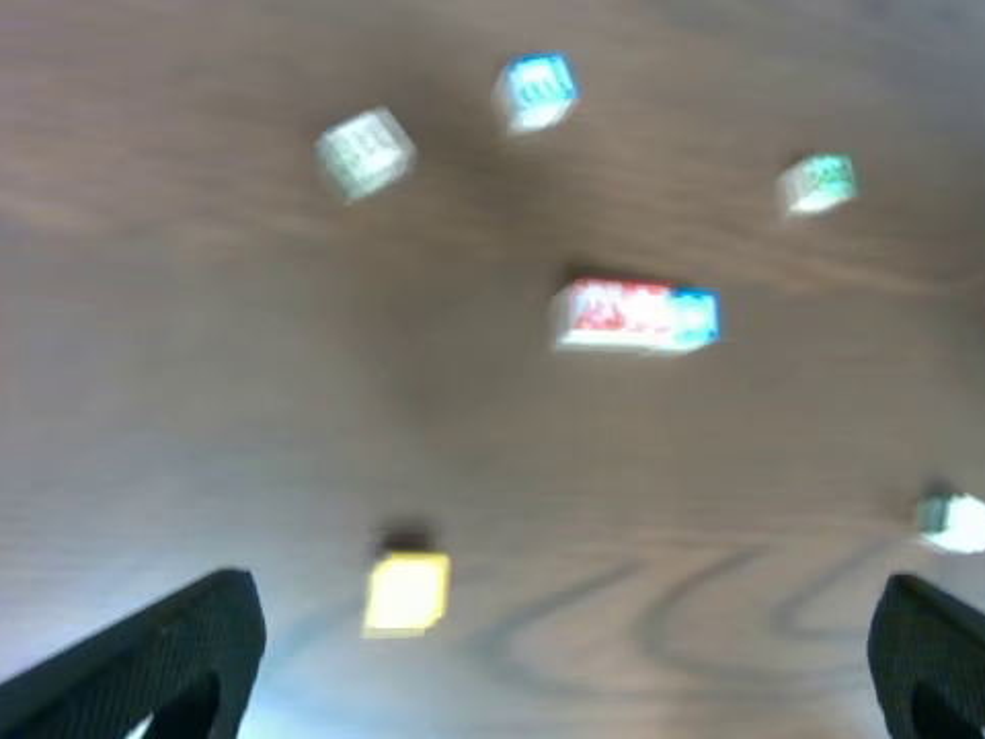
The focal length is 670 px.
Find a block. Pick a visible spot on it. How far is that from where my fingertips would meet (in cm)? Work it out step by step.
Where the fingertips would meet: pixel (555, 607), depth ~ 9.5 cm
Block: pixel (366, 150), depth ~ 35.3 cm
Forward = object depth - fingertip depth = 35.3 - 9.5 = 25.8 cm
Right of the fingertips ~ -10.3 cm
Down from the fingertips ~ -15.1 cm
Distance = sqrt(forward**2 + right**2 + down**2) = sqrt(25.8**2 + (-10.3)**2 + (-15.1)**2) = 31.6 cm
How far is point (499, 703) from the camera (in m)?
0.354
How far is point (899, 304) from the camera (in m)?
0.507
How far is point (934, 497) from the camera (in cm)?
48.3
